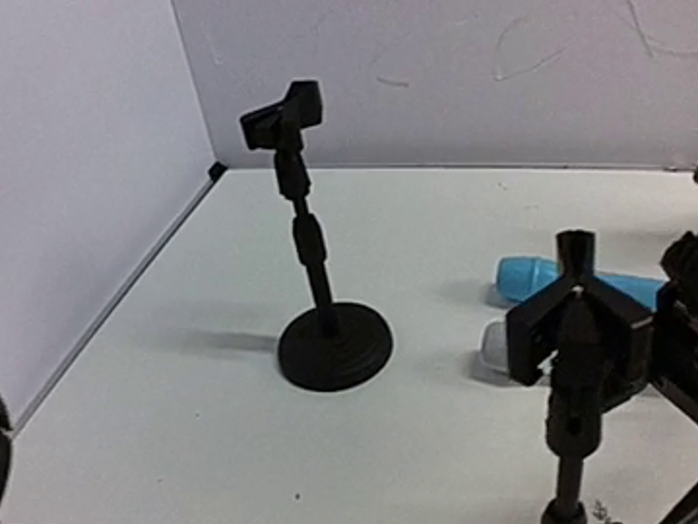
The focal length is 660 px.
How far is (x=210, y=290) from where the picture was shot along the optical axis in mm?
746

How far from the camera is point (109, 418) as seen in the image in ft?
1.974

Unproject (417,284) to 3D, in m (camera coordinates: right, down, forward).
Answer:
(0.072, 0.023, 0.691)

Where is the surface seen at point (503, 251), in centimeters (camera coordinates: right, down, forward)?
(16.9, -1.1, 71.1)

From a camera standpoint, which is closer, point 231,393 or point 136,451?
point 136,451

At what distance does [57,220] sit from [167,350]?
197 mm

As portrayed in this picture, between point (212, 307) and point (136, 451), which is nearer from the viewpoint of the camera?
point (136, 451)

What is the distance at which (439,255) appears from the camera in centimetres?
72.7

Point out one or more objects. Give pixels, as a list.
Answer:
- white microphone (501,346)
- light blue microphone (541,280)

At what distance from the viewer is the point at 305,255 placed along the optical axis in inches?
21.95

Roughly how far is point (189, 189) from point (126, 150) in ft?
0.524

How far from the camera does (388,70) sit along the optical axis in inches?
34.03

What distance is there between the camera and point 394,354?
61.4 cm

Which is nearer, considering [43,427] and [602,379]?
[602,379]

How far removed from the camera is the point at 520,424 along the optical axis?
20.47 inches

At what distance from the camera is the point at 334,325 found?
0.615 metres

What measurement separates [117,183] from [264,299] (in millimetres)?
256

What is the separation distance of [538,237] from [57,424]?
549 millimetres
